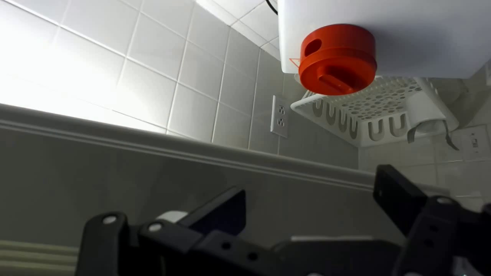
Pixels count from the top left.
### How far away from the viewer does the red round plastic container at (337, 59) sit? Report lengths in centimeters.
In this image, the depth of the red round plastic container at (337, 59) is roughly 41.0 centimeters.

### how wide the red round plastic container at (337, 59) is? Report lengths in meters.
Edge to edge, the red round plastic container at (337, 59) spans 0.112 meters.

